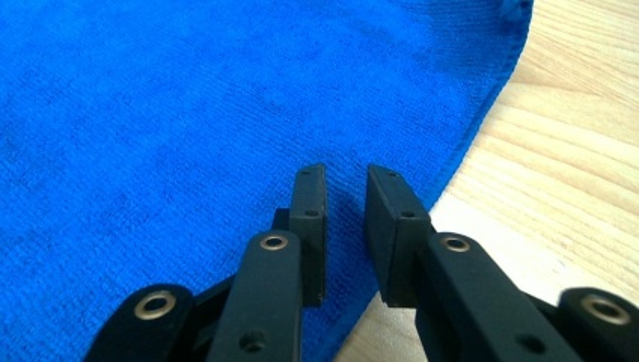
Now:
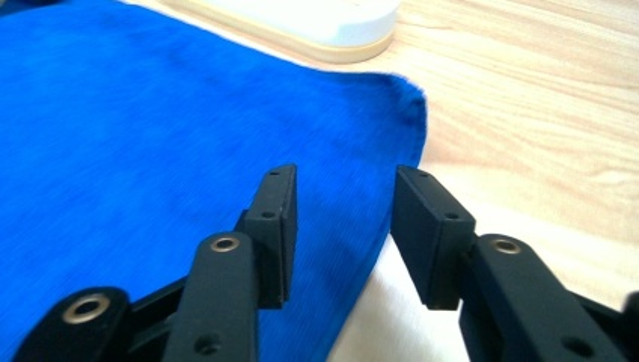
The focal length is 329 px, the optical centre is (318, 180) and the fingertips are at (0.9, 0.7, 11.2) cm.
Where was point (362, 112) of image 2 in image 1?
[450, 25]
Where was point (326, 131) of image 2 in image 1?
[408, 44]
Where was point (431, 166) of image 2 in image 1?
[514, 86]
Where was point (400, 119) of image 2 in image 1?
[496, 28]
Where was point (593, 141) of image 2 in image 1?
out of view
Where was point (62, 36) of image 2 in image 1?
out of view
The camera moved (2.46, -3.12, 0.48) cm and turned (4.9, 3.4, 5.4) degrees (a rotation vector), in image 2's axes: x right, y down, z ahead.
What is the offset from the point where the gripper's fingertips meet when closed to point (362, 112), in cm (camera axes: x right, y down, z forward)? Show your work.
Same point in image 1: (450, 25)
Lens distortion: small
Corrected for the turn = (450, 25) rotated by (-4.9, -3.4, -5.4) degrees = (411, 51)
Parallax in y = 51 - 112 = -61 px
Pixels from centre = 51 - 180 = -129 px
Depth = (focal length * move down - pixels from centre * move ahead) / parallax = (329 * (-3.12) - (-129) * 0.48) / (-61) = (-1026.48 - (-61.92)) / (-61) = -964.56 / (-61) = 15.8 cm
Right of the camera = (x - centre x) * depth / focal length = (362 - 318) * 15.8 / 329 = 2.1 cm
Down from the camera = (y - centre y) * depth / focal length = (112 - 180) * 15.8 / 329 = -3.3 cm
From the fingertips = (right, down, depth) - fingertips = (2.1, -3.3, 15.8) - (0.9, 0.7, 11.2) = (1.2, -4.0, 4.6) cm
Between the fingers? no
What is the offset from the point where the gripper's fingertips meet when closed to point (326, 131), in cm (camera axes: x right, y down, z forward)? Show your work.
Same point in image 1: (408, 44)
Lens distortion: small
Corrected for the turn = (408, 44) rotated by (-4.9, -3.4, -5.4) degrees = (374, 71)
Parallax in y = 71 - 131 = -60 px
Pixels from centre = 71 - 180 = -109 px
Depth = (focal length * move down - pixels from centre * move ahead) / parallax = (329 * (-3.12) - (-109) * 0.48) / (-60) = (-1026.48 - (-52.32)) / (-60) = -974.16 / (-60) = 16.2 cm
Right of the camera = (x - centre x) * depth / focal length = (326 - 318) * 16.2 / 329 = 0.4 cm
Down from the camera = (y - centre y) * depth / focal length = (131 - 180) * 16.2 / 329 = -2.4 cm
From the fingertips = (right, down, depth) - fingertips = (0.4, -2.4, 16.2) - (0.9, 0.7, 11.2) = (-0.5, -3.1, 5.0) cm
Between the fingers? no
